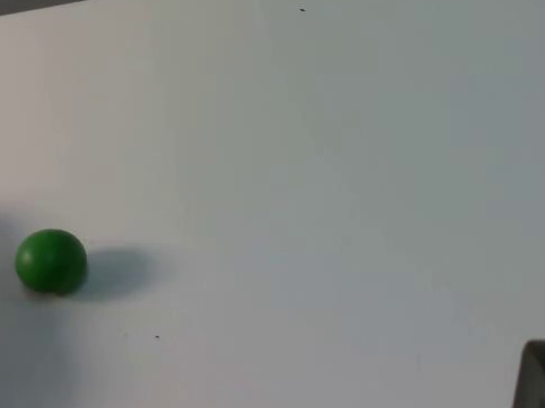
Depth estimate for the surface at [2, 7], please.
78.1 cm.

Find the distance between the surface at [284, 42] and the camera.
63.9 cm.

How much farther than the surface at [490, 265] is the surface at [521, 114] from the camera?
8.9 cm.

